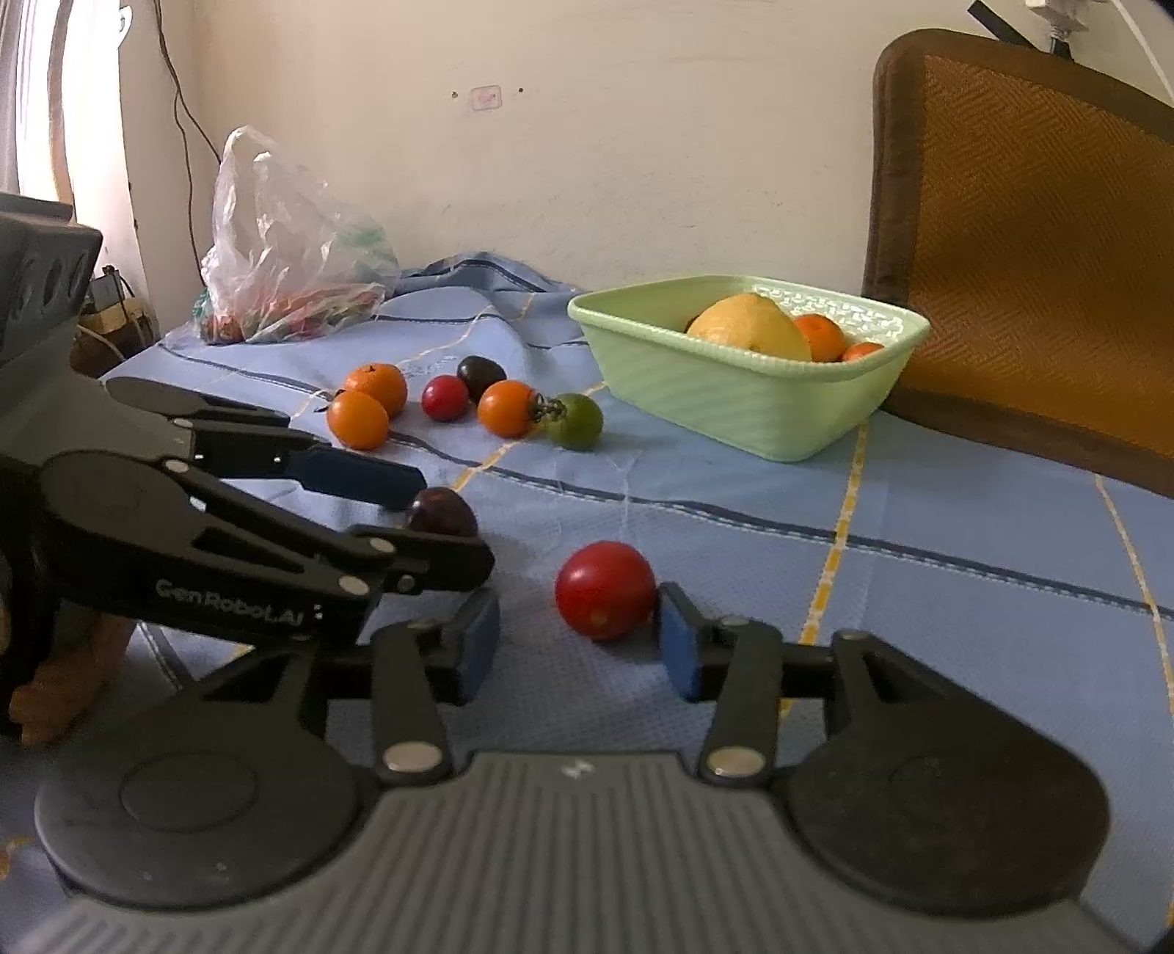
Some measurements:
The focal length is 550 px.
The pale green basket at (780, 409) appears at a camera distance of 22cm.
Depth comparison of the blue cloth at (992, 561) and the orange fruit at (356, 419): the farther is the orange fruit.
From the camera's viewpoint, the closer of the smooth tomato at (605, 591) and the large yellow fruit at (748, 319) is the smooth tomato.
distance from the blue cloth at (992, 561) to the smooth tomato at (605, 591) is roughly 16cm
